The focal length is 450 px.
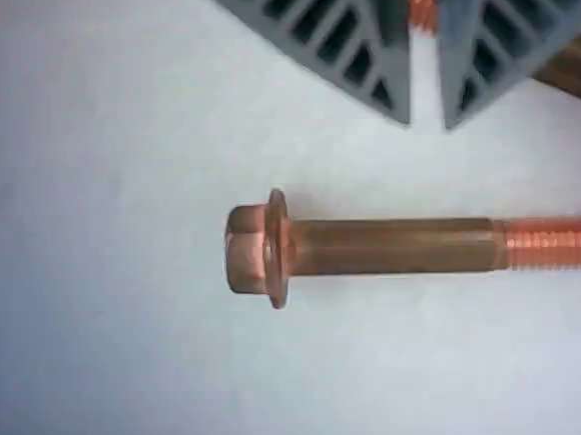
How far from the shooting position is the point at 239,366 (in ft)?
0.586

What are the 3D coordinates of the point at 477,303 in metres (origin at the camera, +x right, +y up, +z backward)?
(0.076, -0.035, -0.187)

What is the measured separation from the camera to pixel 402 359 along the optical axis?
17.9 cm

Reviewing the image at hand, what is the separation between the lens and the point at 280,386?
0.579 feet

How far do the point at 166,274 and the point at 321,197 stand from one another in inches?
2.92

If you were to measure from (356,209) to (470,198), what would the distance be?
5.0 centimetres

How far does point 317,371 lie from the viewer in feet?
0.582

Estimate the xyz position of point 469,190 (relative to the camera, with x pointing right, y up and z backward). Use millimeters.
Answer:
(79, 12, -200)

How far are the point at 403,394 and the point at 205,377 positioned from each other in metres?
0.076

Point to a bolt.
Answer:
[367, 244]

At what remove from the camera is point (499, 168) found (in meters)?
0.204

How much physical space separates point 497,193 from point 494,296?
4.5 cm

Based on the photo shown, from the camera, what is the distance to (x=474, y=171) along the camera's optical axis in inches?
8.02

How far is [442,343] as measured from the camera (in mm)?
181

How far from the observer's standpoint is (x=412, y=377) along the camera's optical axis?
0.176 meters
